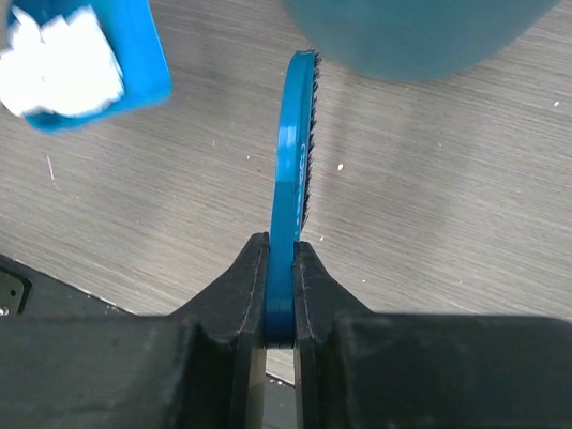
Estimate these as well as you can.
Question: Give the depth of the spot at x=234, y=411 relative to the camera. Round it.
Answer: ~6 cm.

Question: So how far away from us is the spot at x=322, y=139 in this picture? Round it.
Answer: ~35 cm.

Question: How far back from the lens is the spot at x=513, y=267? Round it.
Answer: ~33 cm.

